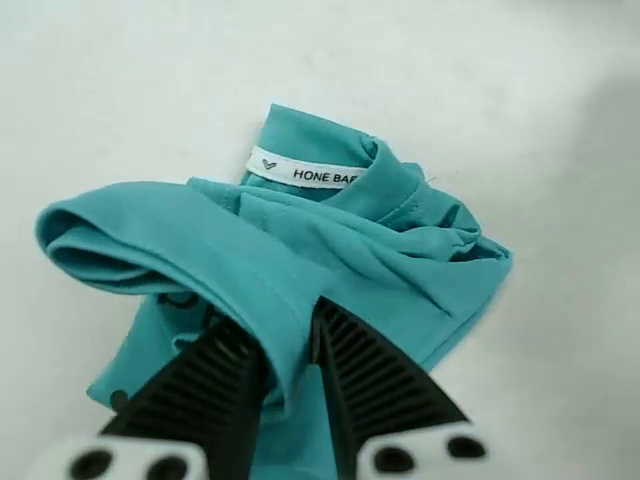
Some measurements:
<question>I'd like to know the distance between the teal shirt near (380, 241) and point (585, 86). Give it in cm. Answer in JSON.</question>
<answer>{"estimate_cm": 10.8}</answer>
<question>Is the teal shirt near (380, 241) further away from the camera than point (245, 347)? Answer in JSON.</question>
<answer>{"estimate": true}</answer>
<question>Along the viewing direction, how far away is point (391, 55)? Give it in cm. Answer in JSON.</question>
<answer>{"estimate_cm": 19.8}</answer>
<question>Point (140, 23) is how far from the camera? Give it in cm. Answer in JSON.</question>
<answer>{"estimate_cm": 21.8}</answer>
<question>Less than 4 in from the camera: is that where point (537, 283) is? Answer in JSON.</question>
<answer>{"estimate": false}</answer>
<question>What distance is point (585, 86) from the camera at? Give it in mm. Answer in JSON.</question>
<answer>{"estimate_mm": 185}</answer>
